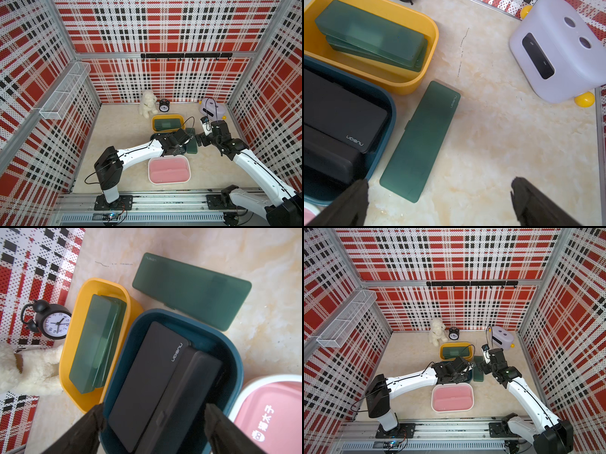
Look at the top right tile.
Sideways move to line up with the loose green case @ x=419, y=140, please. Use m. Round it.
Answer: 0.04 m left, roughly.
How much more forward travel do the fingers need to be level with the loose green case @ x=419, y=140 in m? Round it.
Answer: The loose green case @ x=419, y=140 is 0.16 m ahead.
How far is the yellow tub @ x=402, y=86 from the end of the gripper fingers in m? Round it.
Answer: It measures 0.20 m.
